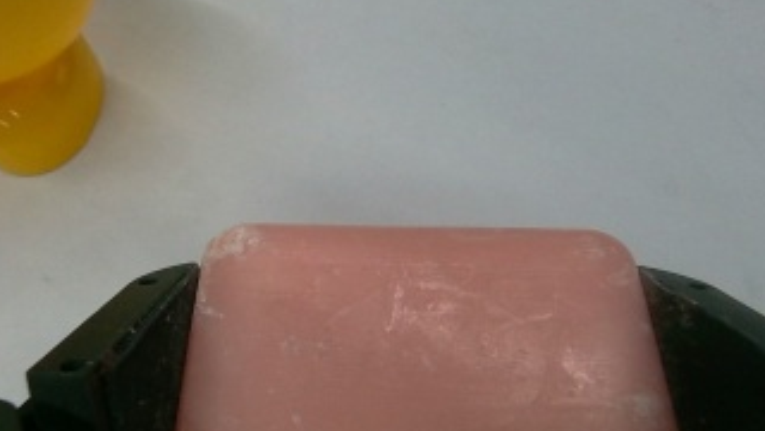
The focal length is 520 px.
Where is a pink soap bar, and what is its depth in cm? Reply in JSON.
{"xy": [429, 413], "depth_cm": 7.3}
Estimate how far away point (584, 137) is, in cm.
14.3
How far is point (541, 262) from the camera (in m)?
0.084
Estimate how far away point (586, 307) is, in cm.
8.1
